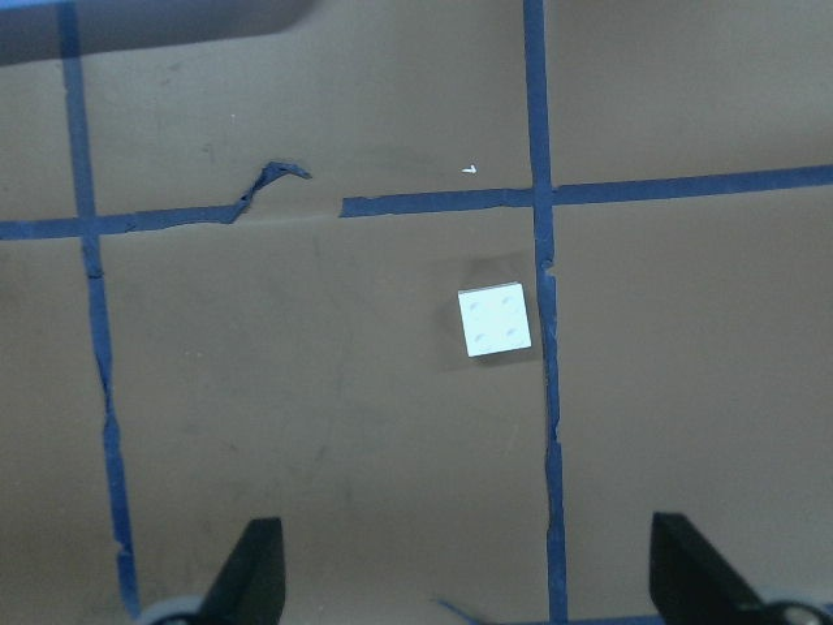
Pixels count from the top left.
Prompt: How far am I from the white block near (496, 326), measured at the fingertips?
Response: Around 163 millimeters

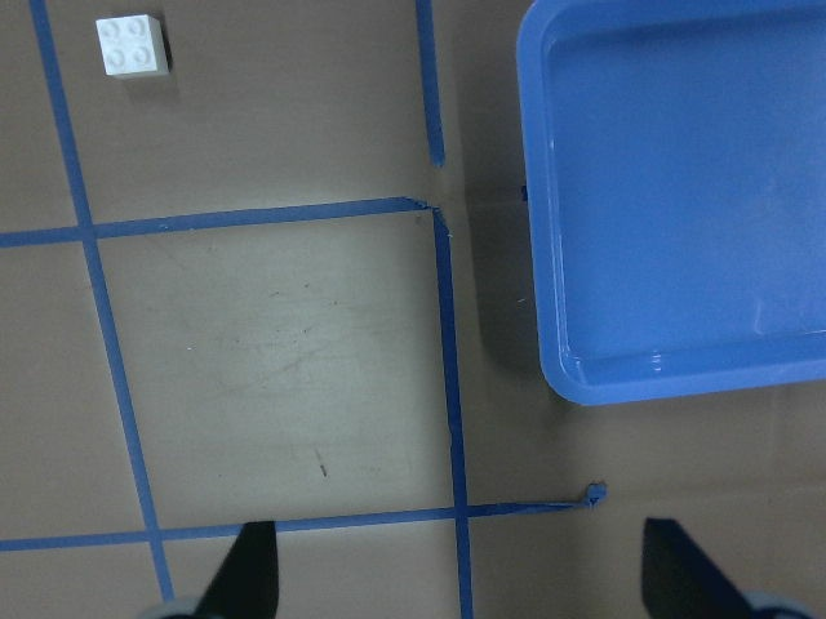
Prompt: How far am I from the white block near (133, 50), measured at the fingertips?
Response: Around 348 millimeters

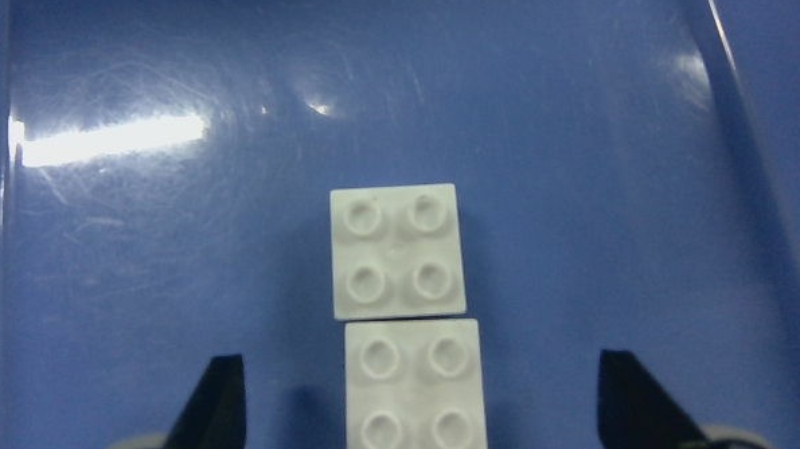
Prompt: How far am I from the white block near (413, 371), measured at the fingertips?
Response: Around 13 millimeters

